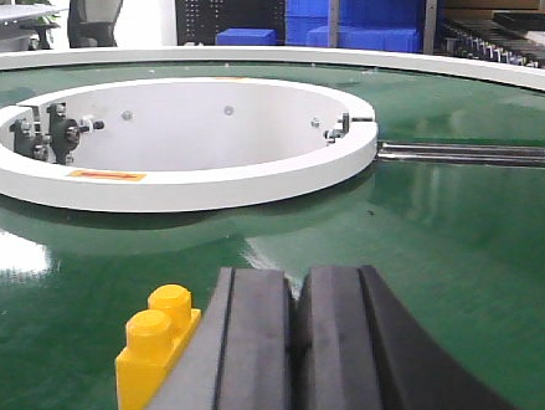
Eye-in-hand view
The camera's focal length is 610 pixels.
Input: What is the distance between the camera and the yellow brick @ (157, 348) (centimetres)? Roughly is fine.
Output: 36 cm.
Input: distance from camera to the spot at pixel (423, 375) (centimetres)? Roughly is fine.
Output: 9 cm.
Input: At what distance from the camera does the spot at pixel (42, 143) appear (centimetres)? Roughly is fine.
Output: 95 cm.
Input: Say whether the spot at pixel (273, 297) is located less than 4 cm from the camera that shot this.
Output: No.
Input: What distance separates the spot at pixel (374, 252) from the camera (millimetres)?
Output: 567 mm.
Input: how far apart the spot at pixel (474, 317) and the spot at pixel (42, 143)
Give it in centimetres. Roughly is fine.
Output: 72 cm.
